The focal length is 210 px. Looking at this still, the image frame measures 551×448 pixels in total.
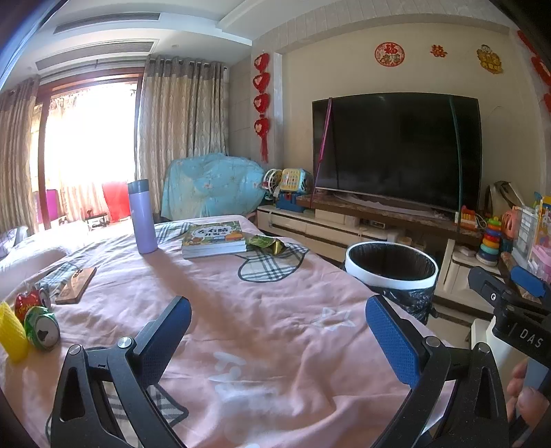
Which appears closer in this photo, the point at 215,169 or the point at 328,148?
the point at 328,148

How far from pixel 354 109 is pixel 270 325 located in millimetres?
1372

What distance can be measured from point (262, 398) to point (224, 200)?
5.273ft

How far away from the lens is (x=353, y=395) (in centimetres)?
15.2

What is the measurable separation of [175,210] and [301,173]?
119.6 cm

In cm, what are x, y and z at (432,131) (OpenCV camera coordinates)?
(85.2, -56.3, 83.4)

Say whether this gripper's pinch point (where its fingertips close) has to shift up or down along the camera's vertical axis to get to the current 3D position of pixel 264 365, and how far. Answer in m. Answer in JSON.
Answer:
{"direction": "down", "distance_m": 0.107}

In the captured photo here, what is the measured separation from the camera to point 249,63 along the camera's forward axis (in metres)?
1.817

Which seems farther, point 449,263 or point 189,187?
point 189,187

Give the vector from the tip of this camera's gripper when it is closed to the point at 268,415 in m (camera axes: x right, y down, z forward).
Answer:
(-0.007, 0.127, 0.010)

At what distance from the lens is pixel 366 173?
1242 millimetres

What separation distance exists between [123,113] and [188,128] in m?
1.187

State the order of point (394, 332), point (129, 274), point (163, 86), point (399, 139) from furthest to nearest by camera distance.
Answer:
point (163, 86) → point (399, 139) → point (129, 274) → point (394, 332)

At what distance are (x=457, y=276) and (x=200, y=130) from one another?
263.9cm

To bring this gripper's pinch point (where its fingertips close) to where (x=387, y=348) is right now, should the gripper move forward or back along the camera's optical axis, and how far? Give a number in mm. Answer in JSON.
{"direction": "back", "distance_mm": 51}

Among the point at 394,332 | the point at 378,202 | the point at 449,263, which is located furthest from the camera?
the point at 378,202

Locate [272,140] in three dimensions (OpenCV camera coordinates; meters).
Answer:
(-0.036, -0.854, 1.810)

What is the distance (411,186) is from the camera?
1.043m

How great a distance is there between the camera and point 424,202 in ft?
3.283

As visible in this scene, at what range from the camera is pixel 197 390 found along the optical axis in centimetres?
16.1

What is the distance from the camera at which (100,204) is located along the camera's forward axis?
237.3cm

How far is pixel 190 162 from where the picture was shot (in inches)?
76.66

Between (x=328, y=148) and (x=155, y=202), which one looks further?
(x=155, y=202)

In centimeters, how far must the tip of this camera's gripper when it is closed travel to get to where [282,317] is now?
16.7

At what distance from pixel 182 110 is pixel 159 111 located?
0.269 meters

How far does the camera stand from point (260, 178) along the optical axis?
5.864ft

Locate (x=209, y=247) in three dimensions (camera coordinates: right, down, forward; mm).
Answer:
(-154, 31, 475)
